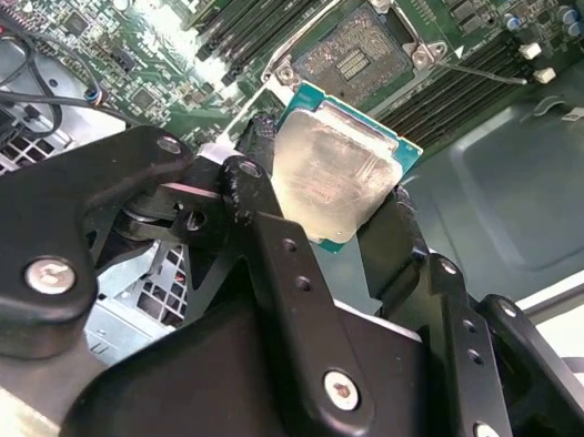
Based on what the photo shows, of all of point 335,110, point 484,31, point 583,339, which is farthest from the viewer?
point 583,339

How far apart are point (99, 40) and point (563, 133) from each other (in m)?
0.285

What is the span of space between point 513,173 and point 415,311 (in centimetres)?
18.7

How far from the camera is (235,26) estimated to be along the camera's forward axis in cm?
26.0

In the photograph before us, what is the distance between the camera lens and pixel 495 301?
0.113 m

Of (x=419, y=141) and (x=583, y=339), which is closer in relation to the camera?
(x=419, y=141)

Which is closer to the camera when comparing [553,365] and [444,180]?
[553,365]

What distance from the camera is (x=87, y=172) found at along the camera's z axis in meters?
0.083

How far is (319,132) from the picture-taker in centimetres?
13.4

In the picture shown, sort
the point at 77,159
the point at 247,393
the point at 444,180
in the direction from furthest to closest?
the point at 444,180, the point at 77,159, the point at 247,393

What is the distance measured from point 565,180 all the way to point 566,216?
26 millimetres

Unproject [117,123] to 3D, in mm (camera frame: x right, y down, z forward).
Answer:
(-128, -70, 320)

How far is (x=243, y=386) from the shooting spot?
0.212 ft

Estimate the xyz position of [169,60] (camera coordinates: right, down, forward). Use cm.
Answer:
(-7.8, -10.1, 27.8)

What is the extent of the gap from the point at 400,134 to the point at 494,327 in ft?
0.700

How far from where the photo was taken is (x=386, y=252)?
0.137 meters

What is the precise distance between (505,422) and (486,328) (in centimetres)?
2.7

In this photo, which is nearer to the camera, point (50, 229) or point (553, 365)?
point (50, 229)

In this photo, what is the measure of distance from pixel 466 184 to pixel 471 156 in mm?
28

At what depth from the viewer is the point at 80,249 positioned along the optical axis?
0.220 feet

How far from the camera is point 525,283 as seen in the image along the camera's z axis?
7.89 inches

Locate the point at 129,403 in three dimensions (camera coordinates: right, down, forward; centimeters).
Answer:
(-2.0, 2.3, 5.5)

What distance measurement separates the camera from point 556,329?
0.354 metres
